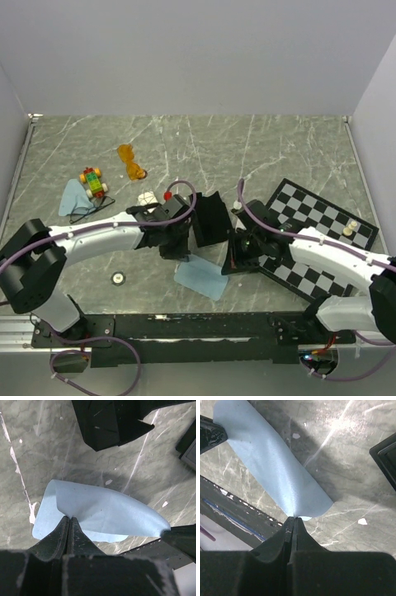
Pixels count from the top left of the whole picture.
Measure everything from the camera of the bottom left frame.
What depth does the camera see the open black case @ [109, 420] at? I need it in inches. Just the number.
4.9
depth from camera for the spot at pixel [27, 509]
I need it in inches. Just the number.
6.5
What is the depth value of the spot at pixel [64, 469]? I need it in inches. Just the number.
6.3
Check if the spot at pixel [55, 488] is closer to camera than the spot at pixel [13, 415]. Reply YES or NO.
NO
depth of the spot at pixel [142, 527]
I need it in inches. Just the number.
7.3
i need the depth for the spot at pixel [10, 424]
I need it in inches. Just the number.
4.8
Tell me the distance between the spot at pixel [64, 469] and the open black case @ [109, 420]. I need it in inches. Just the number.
2.4
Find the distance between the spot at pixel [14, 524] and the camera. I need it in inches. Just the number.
6.6
